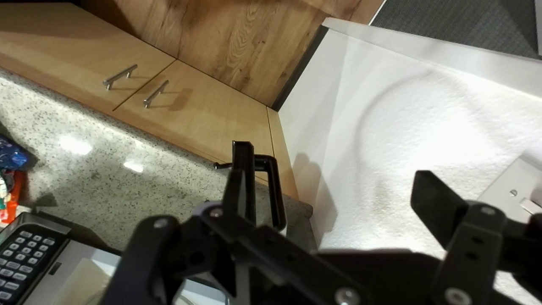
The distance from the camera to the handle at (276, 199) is 44.6 centimetres.
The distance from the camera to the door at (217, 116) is 97.2 centimetres.
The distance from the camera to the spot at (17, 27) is 75.1 centimetres.
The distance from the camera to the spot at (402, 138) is 52.6 centimetres.
